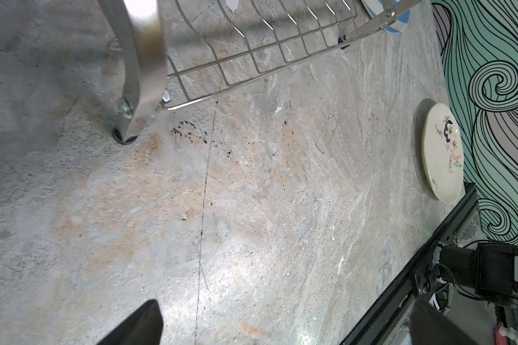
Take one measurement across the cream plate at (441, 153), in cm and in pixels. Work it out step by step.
Real size ≈ 20.6 cm
Edge pixels: (434, 104), (450, 205)
Size in the image = sqrt((450 - 434)^2 + (205 - 104)^2) = 102 px
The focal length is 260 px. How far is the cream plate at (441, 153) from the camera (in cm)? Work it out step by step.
Depth = focal length * real size / size in the image = 260 * 20.6 / 102 = 52.5 cm
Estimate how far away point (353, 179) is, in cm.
36.9
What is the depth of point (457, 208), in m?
0.608
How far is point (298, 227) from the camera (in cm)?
29.8
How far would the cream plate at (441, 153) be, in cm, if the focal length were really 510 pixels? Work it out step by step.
Depth = focal length * real size / size in the image = 510 * 20.6 / 102 = 103.0 cm
